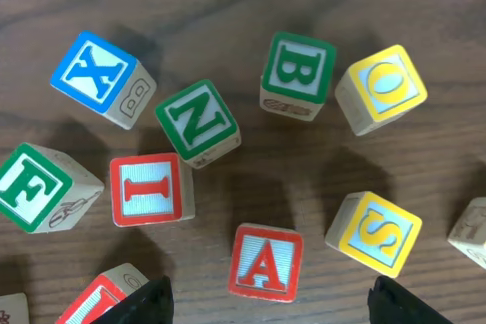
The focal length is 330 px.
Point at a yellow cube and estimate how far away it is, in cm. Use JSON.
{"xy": [373, 230], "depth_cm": 14.4}
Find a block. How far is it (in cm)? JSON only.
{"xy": [42, 190], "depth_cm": 14.0}
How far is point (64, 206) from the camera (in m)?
0.146
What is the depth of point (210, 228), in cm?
17.1
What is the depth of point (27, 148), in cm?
14.1
